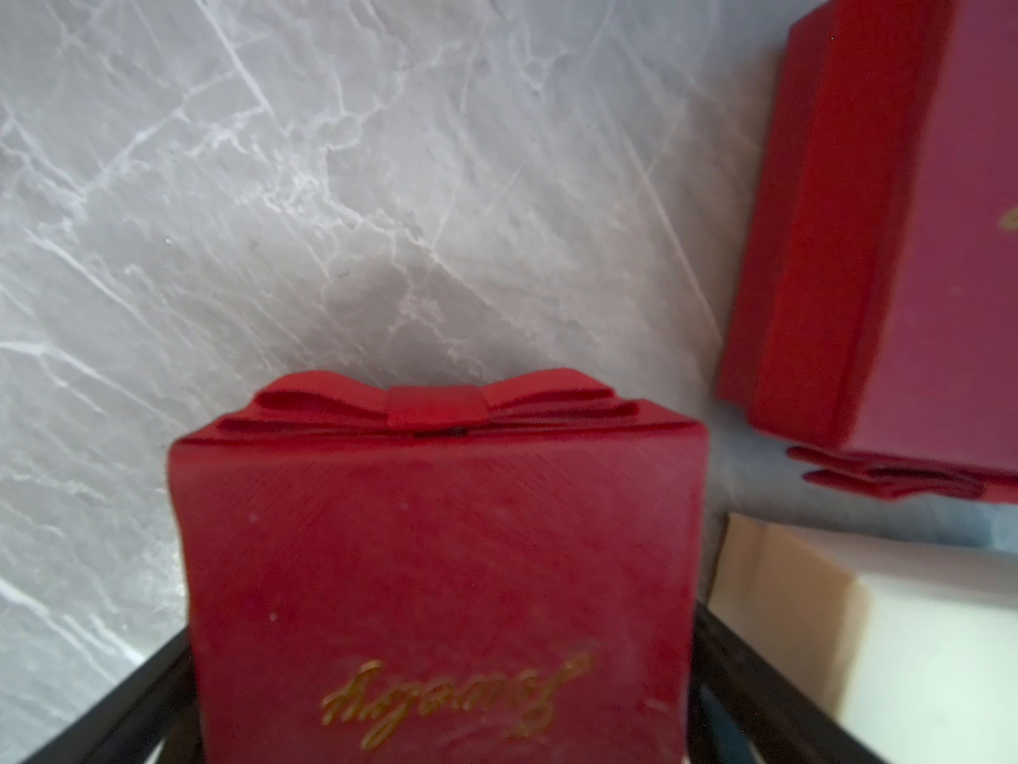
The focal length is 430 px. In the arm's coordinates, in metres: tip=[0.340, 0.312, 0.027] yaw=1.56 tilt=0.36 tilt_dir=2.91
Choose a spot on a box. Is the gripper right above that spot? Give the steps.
Box: at (438, 561)
Going straight down, the gripper lands at: (457, 617)
Gap right in the image ≈ -0.005 m
Gap up in the image ≈ 0.026 m
Image right, in the arm's axes = (cos(yaw), sin(yaw)) = (cos(1.56), sin(1.56)) = (0.011, 1.000)
Image up, in the arm's axes = (-sin(yaw), cos(yaw)) = (-1.000, 0.011)
Move = gap right · image right + gap up · image up = -0.005 · (0.011, 1.000) + 0.026 · (-1.000, 0.011) = (-0.026, -0.005) m
Target = tip + move = (0.340, 0.312) + (-0.026, -0.005) = (0.314, 0.307) m
Length of the move = √((-0.026)² + (-0.005)²) = 0.026 m
Lined up (within 0.02 m)? 0.026 ≥ 0.02, so no
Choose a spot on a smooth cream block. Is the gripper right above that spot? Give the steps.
Smooth cream block: at (915, 629)
Going straight down, the gripper lands at: (457, 617)
Gap right in the image ≈ 0.080 m
Gap up in the image ≈ 0.010 m (measured parallel to the ground, though from here the point appears below the landing spot)
Image right, in the arm's axes = (cos(yaw), sin(yaw)) = (cos(1.56), sin(1.56)) = (0.011, 1.000)
Image up, in the arm's axes = (-sin(yaw), cos(yaw)) = (-1.000, 0.011)
Move = gap right · image right + gap up · image up = 0.080 · (0.011, 1.000) + 0.010 · (-1.000, 0.011) = (-0.009, 0.080) m
Target = tip + move = (0.340, 0.312) + (-0.009, 0.080) = (0.331, 0.392) m
Length of the move = √((-0.009)² + 0.080²) = 0.081 m
Lined up (within 0.02 m)? 0.081 ≥ 0.02, so no
